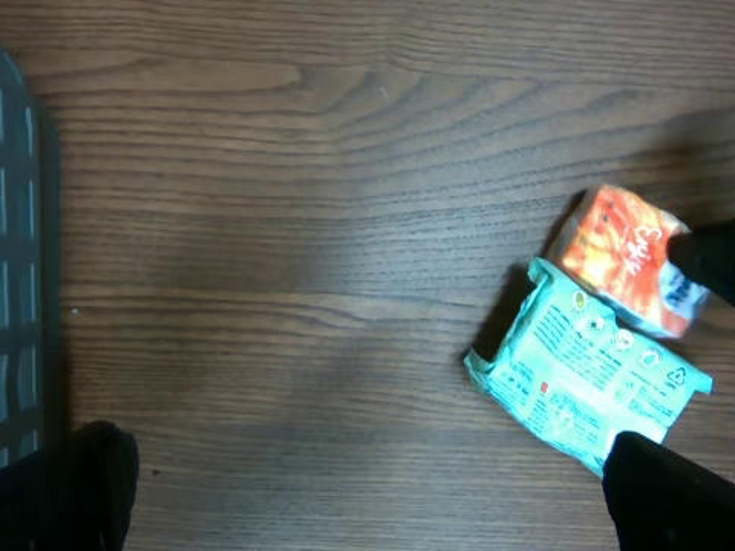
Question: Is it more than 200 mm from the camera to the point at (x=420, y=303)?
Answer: Yes

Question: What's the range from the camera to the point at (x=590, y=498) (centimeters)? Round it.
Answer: 27

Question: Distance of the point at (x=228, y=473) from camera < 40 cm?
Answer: Yes

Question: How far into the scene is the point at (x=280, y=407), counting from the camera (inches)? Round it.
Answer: 10

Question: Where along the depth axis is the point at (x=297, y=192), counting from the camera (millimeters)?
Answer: 266

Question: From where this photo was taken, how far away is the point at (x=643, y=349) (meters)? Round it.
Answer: 0.25

